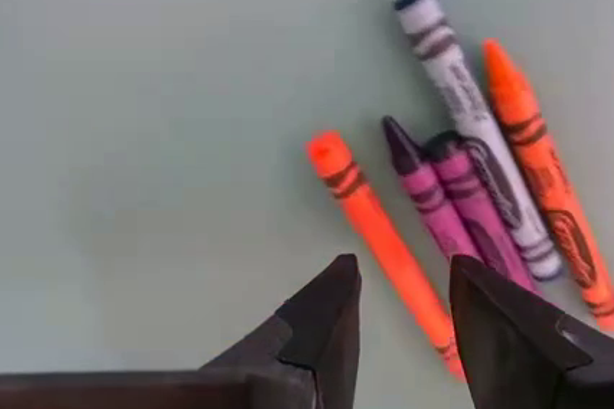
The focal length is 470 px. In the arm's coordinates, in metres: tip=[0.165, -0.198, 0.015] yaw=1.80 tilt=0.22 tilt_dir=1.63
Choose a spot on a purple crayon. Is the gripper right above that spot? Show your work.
Purple crayon: at (451, 162)
Where the gripper would land: (402, 273)
Gap right in the picture ~ 0.010 m
Gap up in the picture ~ 0.028 m
Picture right, in the arm's axes = (cos(yaw), sin(yaw)) = (cos(1.80), sin(1.80)) = (-0.227, 0.974)
Picture up, in the arm's axes = (-sin(yaw), cos(yaw)) = (-0.974, -0.227)
Move = gap right * picture right + gap up * picture up = 0.010 * (-0.227, 0.974) + 0.028 * (-0.974, -0.227) = (-0.030, 0.003) m
Goal = tip + move = (0.165, -0.198) + (-0.030, 0.003) = (0.135, -0.195) m
Length of the move = sqrt((-0.030)**2 + 0.003**2) = 0.030 m
Lined up (within 0.02 m)? 0.030 >= 0.02, so no
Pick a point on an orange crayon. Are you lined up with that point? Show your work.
Orange crayon: at (519, 115)
Where the gripper would land: (402, 273)
Gap right in the picture ~ 0.024 m
Gap up in the picture ~ 0.037 m
Picture right, in the arm's axes = (cos(yaw), sin(yaw)) = (cos(1.80), sin(1.80)) = (-0.227, 0.974)
Picture up, in the arm's axes = (-sin(yaw), cos(yaw)) = (-0.974, -0.227)
Move = gap right * picture right + gap up * picture up = 0.024 * (-0.227, 0.974) + 0.037 * (-0.974, -0.227) = (-0.041, 0.015) m
Goal = tip + move = (0.165, -0.198) + (-0.041, 0.015) = (0.124, -0.183) m
Length of the move = sqrt((-0.041)**2 + 0.015**2) = 0.044 m
Lined up (within 0.02 m)? 0.044 >= 0.02, so no
